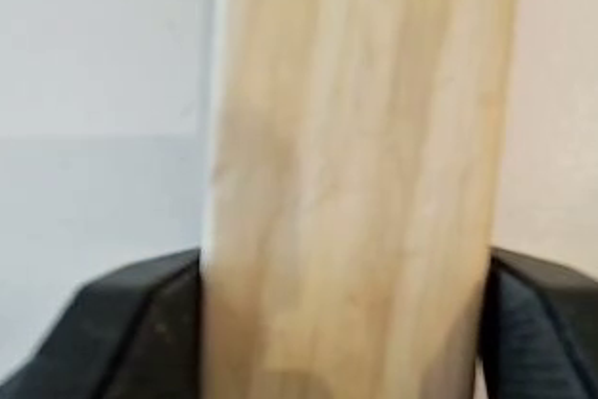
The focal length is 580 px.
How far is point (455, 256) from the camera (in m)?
0.080
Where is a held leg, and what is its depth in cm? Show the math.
Pixel: (365, 142)
Edge pixels: (211, 184), (493, 211)
Apparent span = √((493 - 211)² + (211 - 184)²) = 283 px
Actual span ≈ 3.9 cm
Depth = focal length · actual span / apparent span = 580 · 3.9 / 283 = 8.0 cm
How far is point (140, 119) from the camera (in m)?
0.106
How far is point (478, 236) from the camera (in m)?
0.080
